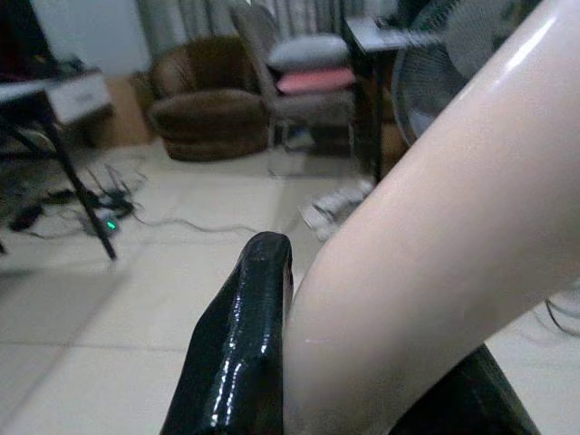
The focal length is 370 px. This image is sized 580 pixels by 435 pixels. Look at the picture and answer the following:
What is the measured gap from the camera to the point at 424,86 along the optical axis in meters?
0.801

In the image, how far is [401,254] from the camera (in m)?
0.062

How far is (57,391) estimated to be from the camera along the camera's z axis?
87.8cm

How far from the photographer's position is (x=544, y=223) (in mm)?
55

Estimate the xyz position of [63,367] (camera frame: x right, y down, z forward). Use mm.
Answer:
(-581, 395, 932)

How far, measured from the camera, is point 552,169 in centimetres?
5.2

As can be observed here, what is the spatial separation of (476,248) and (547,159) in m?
0.016

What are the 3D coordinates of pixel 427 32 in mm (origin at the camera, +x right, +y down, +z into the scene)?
(283, -376, 764)

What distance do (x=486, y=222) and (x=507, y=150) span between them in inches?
0.44

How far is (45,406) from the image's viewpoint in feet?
2.793

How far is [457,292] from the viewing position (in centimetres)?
6.1

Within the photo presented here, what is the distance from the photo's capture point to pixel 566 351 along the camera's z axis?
2.704 feet

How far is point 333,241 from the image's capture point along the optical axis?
66 millimetres

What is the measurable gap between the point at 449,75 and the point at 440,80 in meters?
0.019

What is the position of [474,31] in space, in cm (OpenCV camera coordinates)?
(37.0, -36.7, 74.2)
